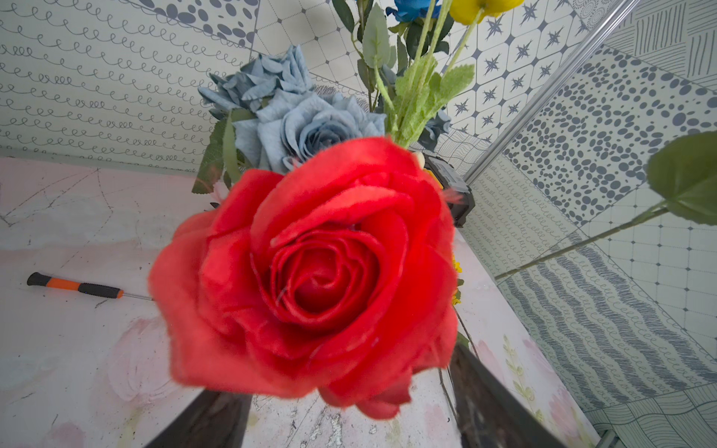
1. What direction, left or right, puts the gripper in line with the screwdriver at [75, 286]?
left
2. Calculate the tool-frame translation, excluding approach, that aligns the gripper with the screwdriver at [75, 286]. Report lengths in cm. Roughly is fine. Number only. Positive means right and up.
[-37, -14]
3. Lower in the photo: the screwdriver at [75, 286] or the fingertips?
the fingertips
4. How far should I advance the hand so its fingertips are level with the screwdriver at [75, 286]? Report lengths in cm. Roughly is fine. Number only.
19
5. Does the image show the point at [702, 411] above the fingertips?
no
